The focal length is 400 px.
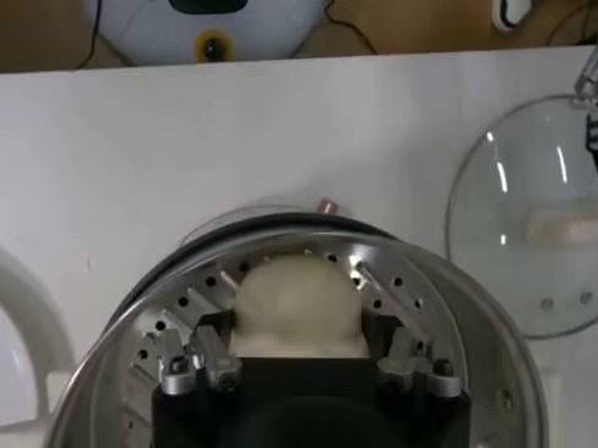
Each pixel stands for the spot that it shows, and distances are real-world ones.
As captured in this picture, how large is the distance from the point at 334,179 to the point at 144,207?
0.20 meters

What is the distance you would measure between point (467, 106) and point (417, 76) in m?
0.07

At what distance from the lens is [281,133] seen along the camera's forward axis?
0.42 meters

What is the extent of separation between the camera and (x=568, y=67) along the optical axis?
0.48 meters

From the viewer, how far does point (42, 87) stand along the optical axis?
1.195ft

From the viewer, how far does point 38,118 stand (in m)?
0.37

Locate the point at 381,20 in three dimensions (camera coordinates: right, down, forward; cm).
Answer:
(21.0, -52.0, 104.1)

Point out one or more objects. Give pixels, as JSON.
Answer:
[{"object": "tray", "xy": [437, 304]}]

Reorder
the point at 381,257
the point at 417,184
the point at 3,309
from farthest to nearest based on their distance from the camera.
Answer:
the point at 417,184 → the point at 3,309 → the point at 381,257

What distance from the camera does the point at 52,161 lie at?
1.231 ft

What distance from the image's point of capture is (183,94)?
0.40m

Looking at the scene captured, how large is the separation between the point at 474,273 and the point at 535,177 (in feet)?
0.44

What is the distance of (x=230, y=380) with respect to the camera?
0.477 ft

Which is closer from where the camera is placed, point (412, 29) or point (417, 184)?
point (417, 184)

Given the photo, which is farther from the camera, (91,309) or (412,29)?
(412,29)

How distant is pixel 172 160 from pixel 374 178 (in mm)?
218

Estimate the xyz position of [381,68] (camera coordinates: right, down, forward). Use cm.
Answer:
(8.8, -16.6, 43.7)

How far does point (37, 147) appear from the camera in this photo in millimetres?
370
